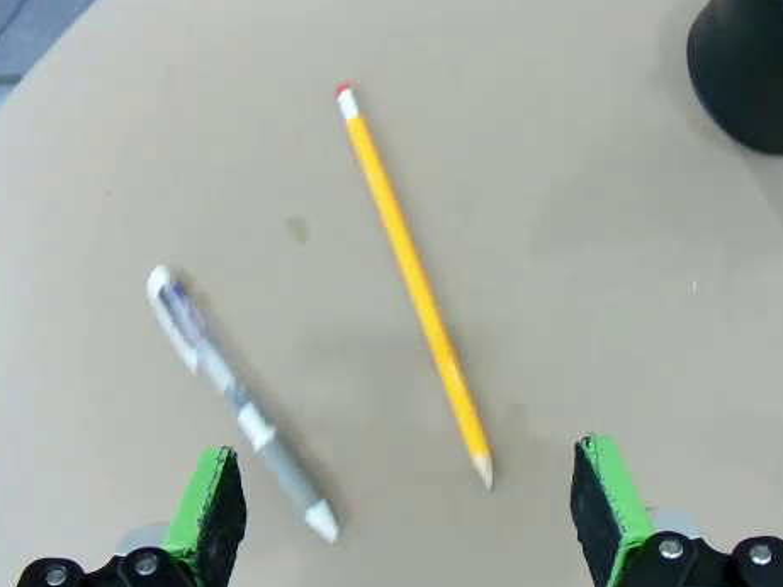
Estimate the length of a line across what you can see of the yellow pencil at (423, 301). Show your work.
Physical span ≈ 18.2 cm
Edge pixels: (342, 86), (492, 484)
Span in pixels = √((492 - 342)² + (484 - 86)²) = 425 px
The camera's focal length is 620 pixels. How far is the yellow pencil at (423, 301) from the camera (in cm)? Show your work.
Depth = focal length · physical span / span in pixels = 620 · 18.2 / 425 = 26.6 cm
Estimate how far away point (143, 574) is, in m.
0.09
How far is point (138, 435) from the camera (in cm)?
27.6
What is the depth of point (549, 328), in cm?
24.4
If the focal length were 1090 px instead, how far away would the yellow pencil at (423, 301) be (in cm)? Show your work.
Depth = focal length · physical span / span in pixels = 1090 · 18.2 / 425 = 46.7 cm
